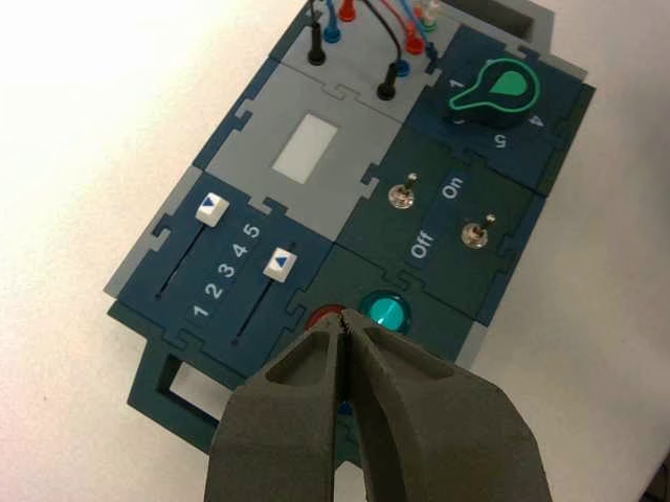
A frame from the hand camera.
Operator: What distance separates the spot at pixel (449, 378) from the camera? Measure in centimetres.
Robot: roughly 9.0 cm
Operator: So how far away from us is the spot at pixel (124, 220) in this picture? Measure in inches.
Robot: roughly 14.8 in
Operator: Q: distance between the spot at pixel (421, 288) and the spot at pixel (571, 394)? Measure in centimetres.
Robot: roughly 17.8 cm
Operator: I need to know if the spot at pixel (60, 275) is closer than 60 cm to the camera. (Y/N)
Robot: Y
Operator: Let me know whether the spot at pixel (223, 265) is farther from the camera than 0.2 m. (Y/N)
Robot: Y
